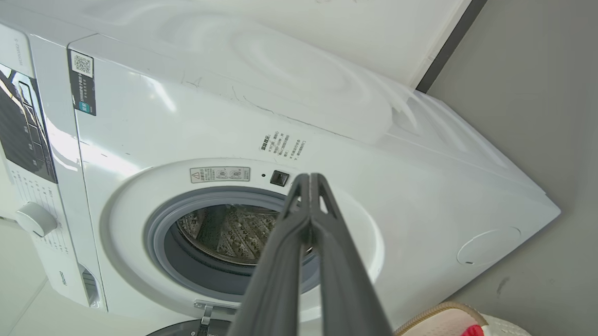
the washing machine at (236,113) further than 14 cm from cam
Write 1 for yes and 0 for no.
1
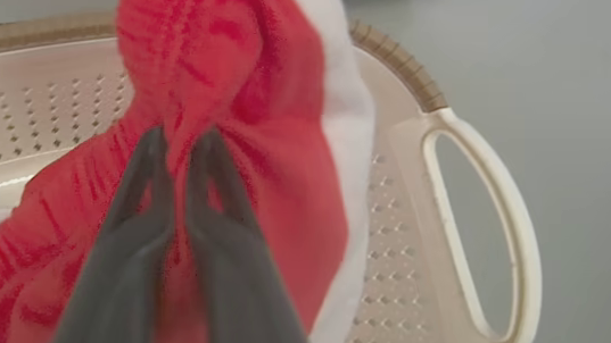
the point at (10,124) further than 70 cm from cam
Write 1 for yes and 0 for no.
0
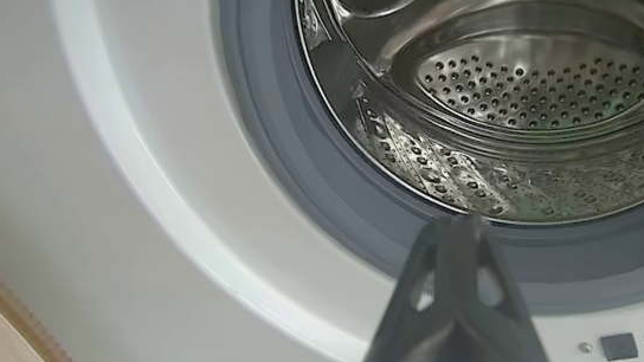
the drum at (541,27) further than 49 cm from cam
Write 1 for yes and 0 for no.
1
